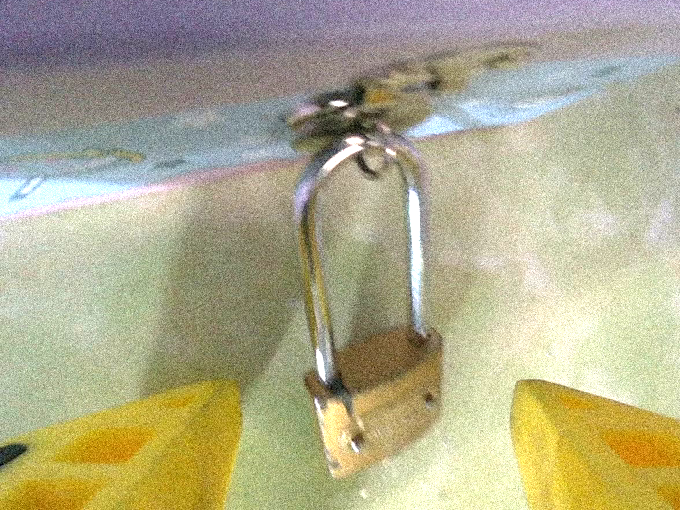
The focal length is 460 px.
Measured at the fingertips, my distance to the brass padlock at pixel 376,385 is 0.7 centimetres.
